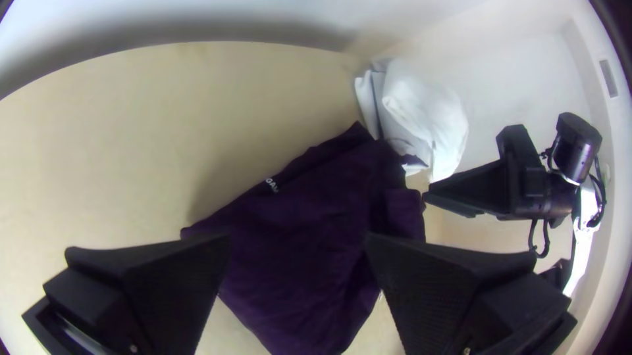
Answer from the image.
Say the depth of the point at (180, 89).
21.7cm
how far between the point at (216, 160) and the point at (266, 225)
9.3cm
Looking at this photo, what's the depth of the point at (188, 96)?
22.2cm
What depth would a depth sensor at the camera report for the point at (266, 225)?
20.1cm
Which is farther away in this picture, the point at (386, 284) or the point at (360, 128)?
The point at (360, 128)
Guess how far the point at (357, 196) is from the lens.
26.4cm
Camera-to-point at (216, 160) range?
23.2cm
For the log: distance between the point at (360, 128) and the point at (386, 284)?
29.1cm
